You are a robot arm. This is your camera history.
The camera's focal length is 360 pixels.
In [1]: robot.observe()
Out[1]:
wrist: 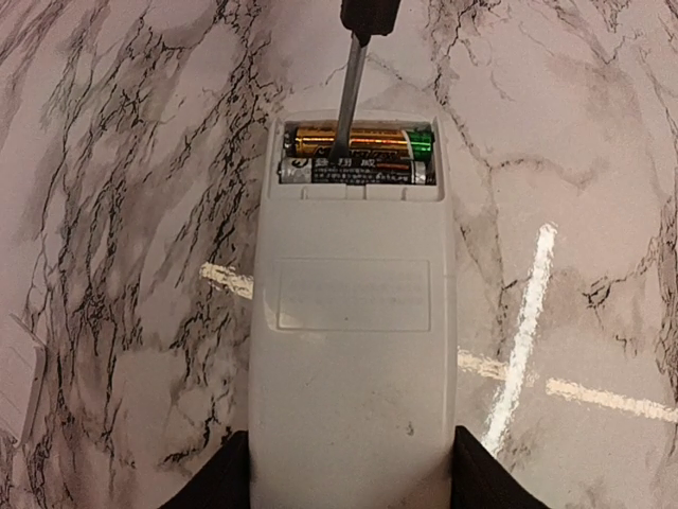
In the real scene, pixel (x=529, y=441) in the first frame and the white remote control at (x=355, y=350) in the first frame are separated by 68 mm, point to point.
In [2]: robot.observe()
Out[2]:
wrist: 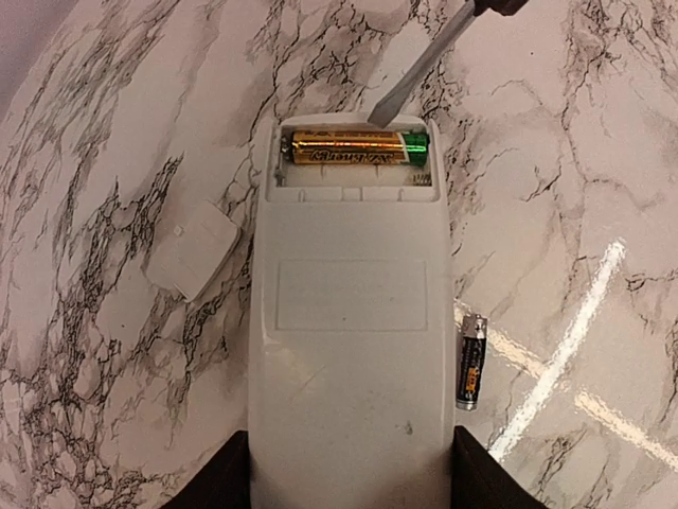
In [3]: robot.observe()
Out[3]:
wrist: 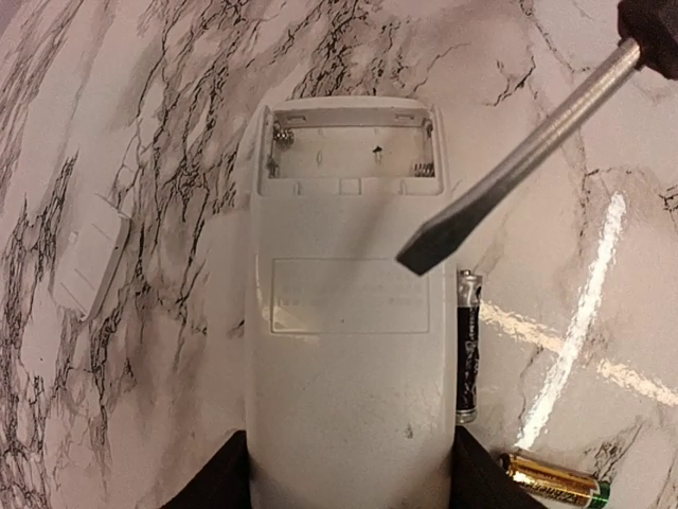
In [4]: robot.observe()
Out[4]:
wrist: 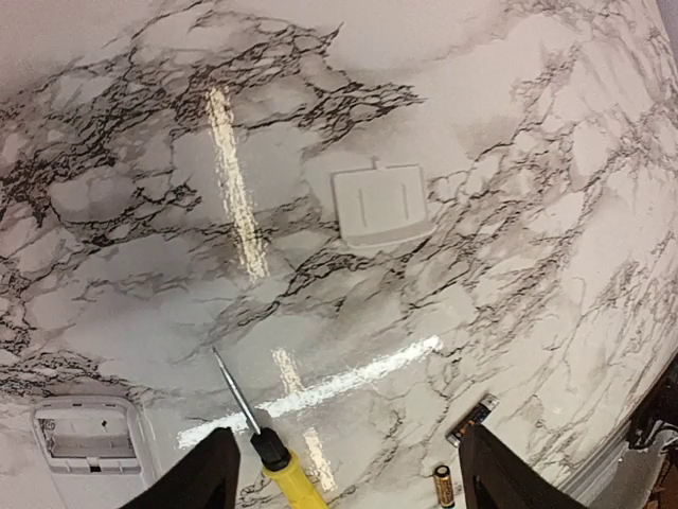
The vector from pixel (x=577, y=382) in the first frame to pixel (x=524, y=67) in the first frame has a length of 123 mm.
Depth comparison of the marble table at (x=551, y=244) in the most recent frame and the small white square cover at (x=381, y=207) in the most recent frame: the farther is the marble table.
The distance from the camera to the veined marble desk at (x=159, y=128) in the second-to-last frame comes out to 132 mm.
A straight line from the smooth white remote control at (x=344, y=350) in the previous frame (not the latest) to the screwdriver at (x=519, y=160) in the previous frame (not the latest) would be 57 mm long.
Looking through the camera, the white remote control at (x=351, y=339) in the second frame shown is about 85 mm away.
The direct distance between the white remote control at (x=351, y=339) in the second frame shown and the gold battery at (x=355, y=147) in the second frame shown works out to 57 mm.
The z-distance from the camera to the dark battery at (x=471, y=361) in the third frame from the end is 145 mm.
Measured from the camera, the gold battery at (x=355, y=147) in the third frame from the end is 105 mm away.
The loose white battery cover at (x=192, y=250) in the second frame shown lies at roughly 184 mm from the camera.
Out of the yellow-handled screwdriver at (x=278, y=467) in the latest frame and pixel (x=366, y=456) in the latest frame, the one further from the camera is pixel (x=366, y=456) in the latest frame.
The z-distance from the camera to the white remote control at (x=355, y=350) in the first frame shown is 84 mm.
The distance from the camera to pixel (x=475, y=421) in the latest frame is 205 mm.
